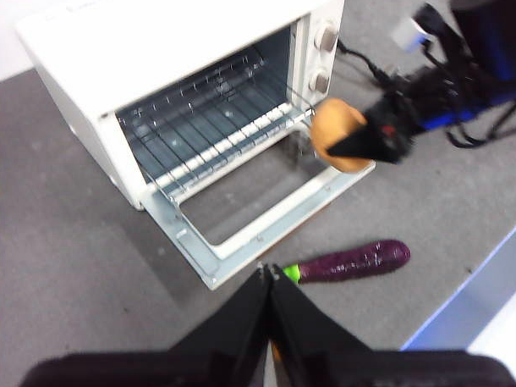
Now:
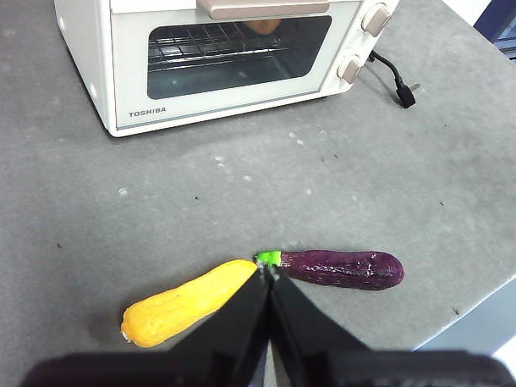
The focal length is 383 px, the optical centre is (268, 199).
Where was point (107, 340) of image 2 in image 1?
hidden
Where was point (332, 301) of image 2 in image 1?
[354, 293]
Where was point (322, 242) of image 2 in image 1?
[334, 243]
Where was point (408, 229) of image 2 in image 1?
[410, 207]
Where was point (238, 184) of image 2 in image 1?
[250, 212]
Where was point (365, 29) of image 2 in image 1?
[319, 47]
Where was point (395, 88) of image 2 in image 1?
[372, 74]
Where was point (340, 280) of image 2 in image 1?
[354, 274]
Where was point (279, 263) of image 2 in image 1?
[299, 275]
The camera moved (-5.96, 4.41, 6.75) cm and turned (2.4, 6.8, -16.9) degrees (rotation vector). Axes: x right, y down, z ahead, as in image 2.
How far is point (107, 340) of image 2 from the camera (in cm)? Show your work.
In image 1: hidden, so can't triangulate
Estimated depth ≈ 33.5 cm
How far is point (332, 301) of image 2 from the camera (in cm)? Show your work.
In image 1: (354, 293)
Lens distortion: small
With the camera's turn undone = (354, 293) rotated by (-2.4, -6.8, 16.9) degrees = (276, 323)
Parallax in x = 276 - 332 = -56 px
Pixels from centre = 276 - 268 = 8 px
Depth = (focal length * move right - pixels from centre * move ahead) / parallax = (383 * (-5.96) - 8 * 6.75) / (-56) = (-2282.68 - 54) / (-56) = -2336.68 / (-56) = 41.7 cm
